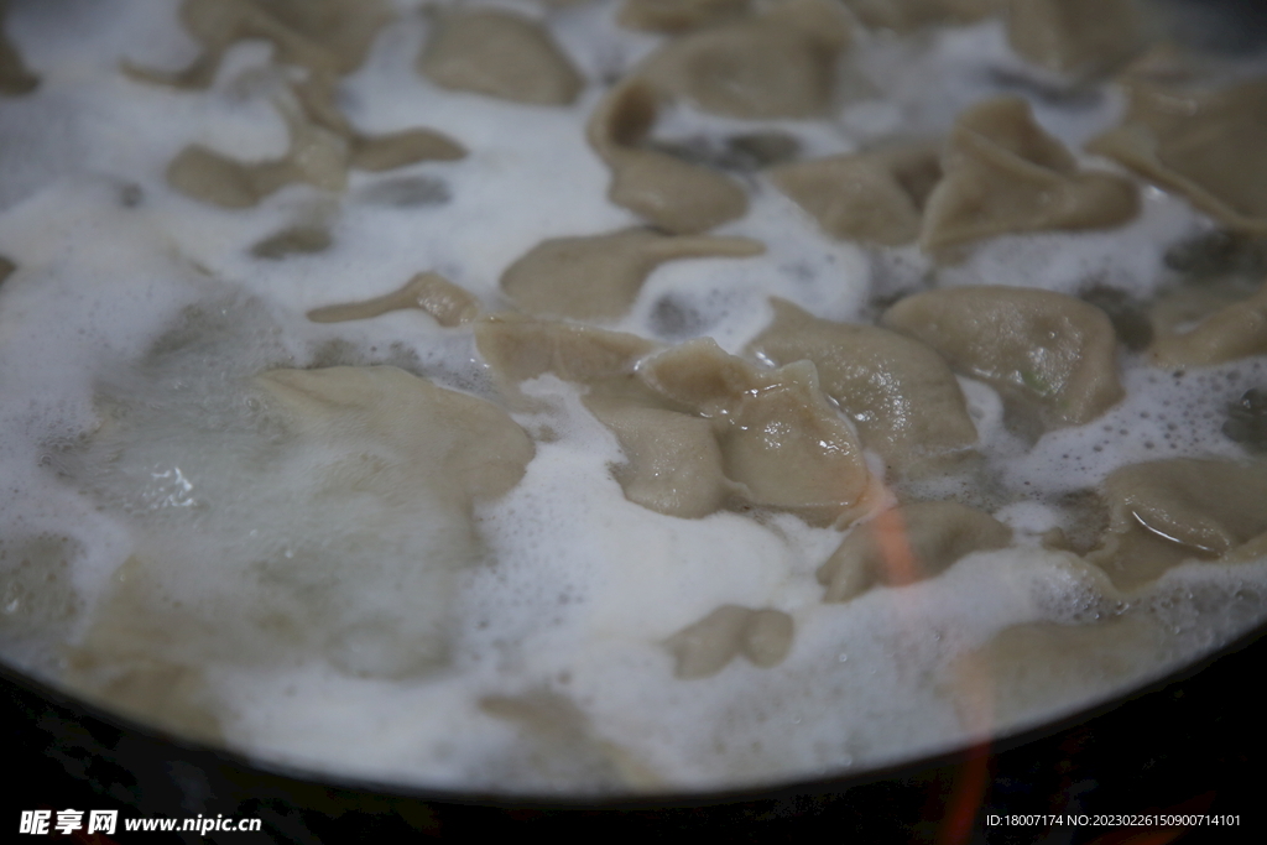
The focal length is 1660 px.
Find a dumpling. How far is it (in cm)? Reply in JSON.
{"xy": [603, 270], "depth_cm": 42.9}
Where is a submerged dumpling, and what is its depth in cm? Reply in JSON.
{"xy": [407, 429], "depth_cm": 38.6}
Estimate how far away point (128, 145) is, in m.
0.477
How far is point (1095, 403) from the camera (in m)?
0.404
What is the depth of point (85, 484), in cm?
37.8
